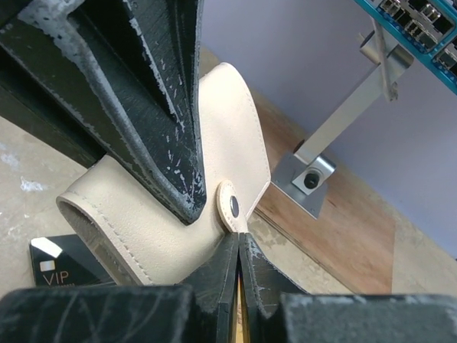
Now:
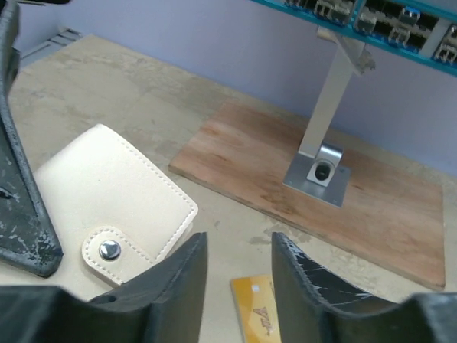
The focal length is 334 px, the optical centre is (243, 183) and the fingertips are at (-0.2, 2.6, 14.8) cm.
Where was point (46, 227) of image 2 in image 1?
[201, 168]
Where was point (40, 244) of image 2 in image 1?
[195, 187]
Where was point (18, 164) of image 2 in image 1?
[192, 88]
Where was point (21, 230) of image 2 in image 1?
[183, 165]
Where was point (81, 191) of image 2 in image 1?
[216, 136]
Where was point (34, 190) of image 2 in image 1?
[198, 122]
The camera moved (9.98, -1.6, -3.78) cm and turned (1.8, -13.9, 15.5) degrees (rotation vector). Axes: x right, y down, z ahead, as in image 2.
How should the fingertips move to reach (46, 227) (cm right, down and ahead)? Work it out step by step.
Same point in image 1: (201, 168)
Lens distortion: small
Without the rotation = (201, 168) rotated by (-1.8, 13.9, -15.5) degrees = (280, 179)
Shift in x = 280 - 46 = 234 px
Pixels from centre = 280 - 243 = 37 px
Depth = (focal length * move right - pixels from centre * move ahead) / shift = (334 * 9.98 - 37 * (-3.78)) / 234 = (3333.32 - (-139.86)) / 234 = 3473.18 / 234 = 14.8 cm
Right of the camera ~ -8.9 cm
Down from the camera ~ 1.9 cm
Offset = (right, down, depth) - fingertips = (-8.9, 1.9, 14.8) - (-0.2, 2.6, 14.8) = (-8.7, -0.7, 0.0) cm
Between the fingers? no
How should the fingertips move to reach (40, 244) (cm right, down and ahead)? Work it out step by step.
Same point in image 1: (195, 187)
Lens distortion: small
Without the rotation = (195, 187) rotated by (-1.8, 13.9, -15.5) degrees = (280, 199)
Shift in x = 280 - 40 = 240 px
Pixels from centre = 280 - 243 = 37 px
Depth = (focal length * move right - pixels from centre * move ahead) / shift = (334 * 9.98 - 37 * (-3.78)) / 240 = (3333.32 - (-139.86)) / 240 = 3473.18 / 240 = 14.5 cm
Right of the camera = (x - centre x) * depth / focal length = (40 - 243) * 14.5 / 334 = -8.8 cm
Down from the camera = (y - centre y) * depth / focal length = (244 - 183) * 14.5 / 334 = 2.6 cm
Offset = (right, down, depth) - fingertips = (-8.8, 2.6, 14.5) - (-0.2, 2.6, 14.8) = (-8.6, 0.0, -0.3) cm
Between the fingers? no
